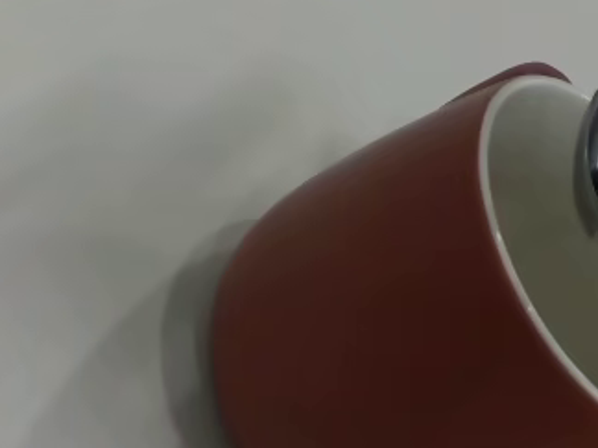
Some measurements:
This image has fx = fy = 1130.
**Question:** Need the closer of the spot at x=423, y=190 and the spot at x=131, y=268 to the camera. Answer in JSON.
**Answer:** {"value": "spot at x=423, y=190"}

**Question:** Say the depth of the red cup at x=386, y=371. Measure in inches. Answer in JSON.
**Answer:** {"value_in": 8.4}

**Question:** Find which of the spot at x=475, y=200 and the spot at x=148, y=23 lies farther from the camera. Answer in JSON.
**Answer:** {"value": "spot at x=148, y=23"}

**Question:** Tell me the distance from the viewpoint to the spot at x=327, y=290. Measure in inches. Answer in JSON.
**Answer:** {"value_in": 8.8}

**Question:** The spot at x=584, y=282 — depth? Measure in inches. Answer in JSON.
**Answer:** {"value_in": 8.9}

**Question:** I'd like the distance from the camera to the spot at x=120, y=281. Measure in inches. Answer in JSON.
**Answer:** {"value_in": 10.0}

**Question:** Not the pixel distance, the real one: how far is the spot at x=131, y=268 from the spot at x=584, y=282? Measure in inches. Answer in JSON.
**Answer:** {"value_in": 4.0}

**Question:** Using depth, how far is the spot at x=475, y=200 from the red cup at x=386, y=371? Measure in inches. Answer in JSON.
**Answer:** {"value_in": 1.5}

